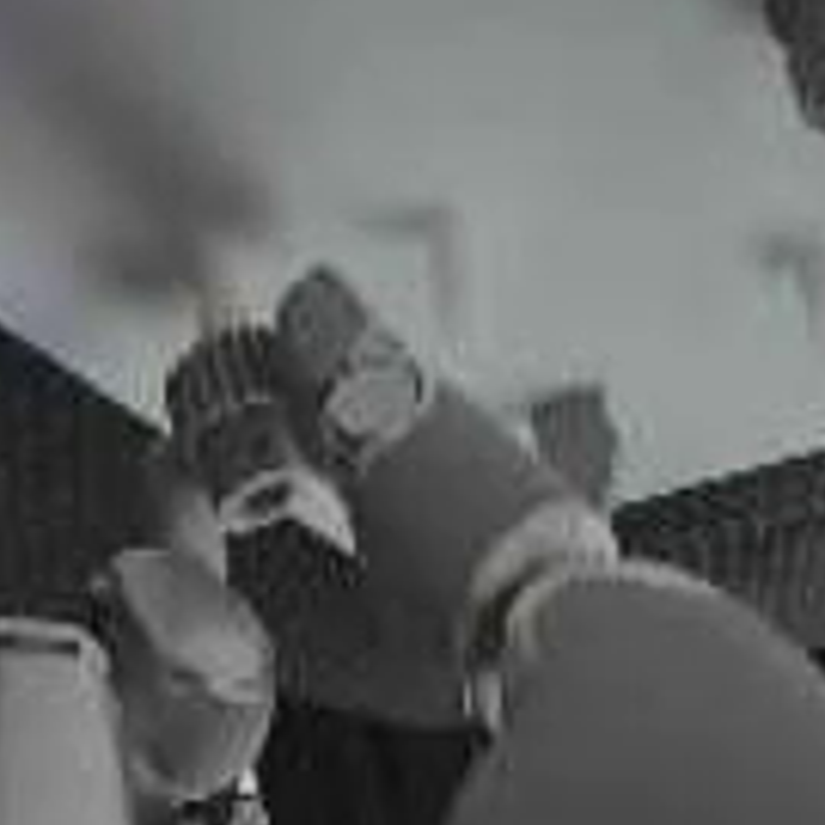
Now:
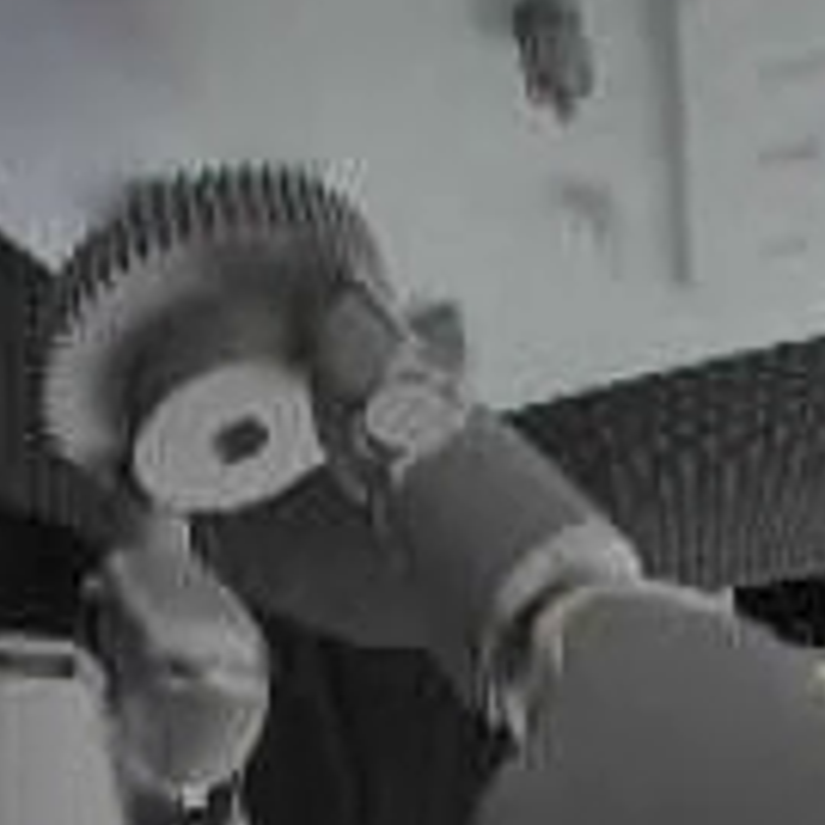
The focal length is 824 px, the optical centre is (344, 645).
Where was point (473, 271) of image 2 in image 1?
[635, 348]
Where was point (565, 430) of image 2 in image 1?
[699, 511]
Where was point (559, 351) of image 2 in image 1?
[716, 432]
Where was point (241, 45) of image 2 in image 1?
[366, 22]
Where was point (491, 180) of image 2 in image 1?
[686, 229]
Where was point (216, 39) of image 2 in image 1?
[329, 11]
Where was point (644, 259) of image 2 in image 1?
out of view
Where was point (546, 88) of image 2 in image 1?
out of view
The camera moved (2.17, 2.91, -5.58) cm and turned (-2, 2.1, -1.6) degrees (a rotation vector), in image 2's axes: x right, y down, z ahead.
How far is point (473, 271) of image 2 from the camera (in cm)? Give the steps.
Same point in image 1: (635, 348)
Lens distortion: too large to triangulate
Depth ~ 22.6 cm
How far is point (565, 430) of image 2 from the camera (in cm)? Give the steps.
Same point in image 1: (699, 511)
Lens distortion: too large to triangulate
Depth ~ 34.2 cm
